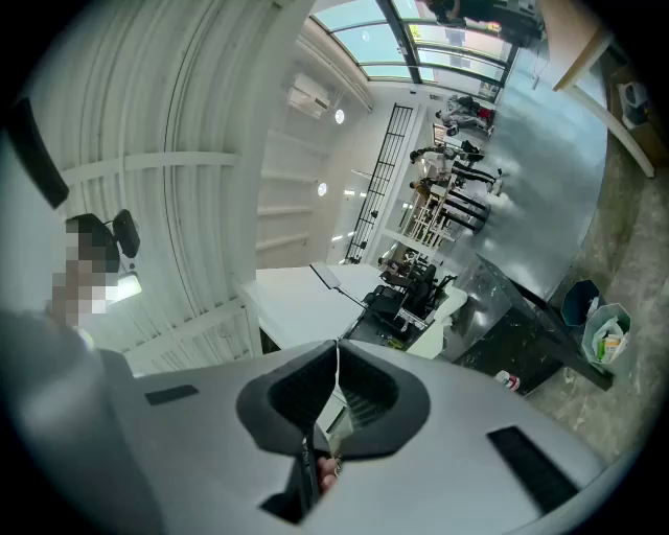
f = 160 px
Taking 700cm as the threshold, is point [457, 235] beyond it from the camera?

Nope

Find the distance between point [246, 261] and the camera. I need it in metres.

About 1.903m

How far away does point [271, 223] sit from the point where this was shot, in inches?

About 249.7in

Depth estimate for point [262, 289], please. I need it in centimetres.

About 206.5cm

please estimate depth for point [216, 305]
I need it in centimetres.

About 205.3cm

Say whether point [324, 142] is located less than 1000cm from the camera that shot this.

Yep

